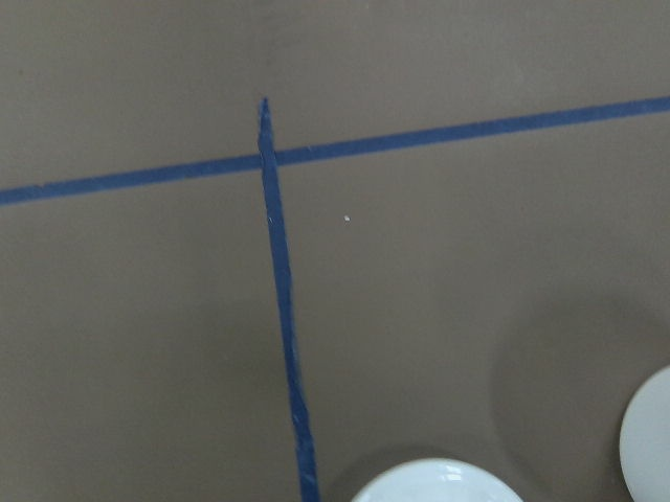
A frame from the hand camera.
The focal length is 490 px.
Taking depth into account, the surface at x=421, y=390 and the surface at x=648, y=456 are 0.126 meters apart.
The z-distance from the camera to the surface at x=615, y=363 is 0.271 meters.
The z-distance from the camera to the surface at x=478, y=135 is 0.289 meters.
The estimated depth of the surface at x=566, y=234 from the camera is 0.279 meters.
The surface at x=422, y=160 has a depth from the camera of 0.286 meters.
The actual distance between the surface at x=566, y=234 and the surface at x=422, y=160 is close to 0.093 meters.
